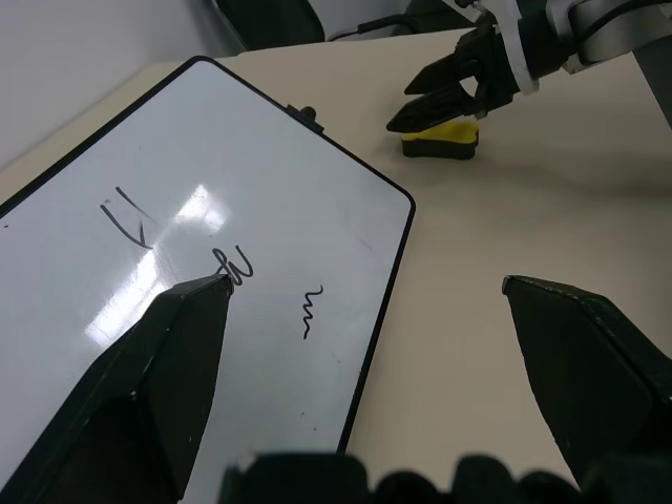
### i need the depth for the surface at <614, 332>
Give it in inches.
About 2.7 in.

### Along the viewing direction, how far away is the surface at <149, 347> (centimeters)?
About 6.4 cm.

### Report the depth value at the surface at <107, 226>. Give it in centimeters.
About 20.7 cm.

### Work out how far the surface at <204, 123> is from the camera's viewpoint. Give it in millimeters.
About 268 mm.

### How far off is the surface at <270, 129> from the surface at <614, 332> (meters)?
About 0.267 m.

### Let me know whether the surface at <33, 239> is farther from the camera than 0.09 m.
Yes.

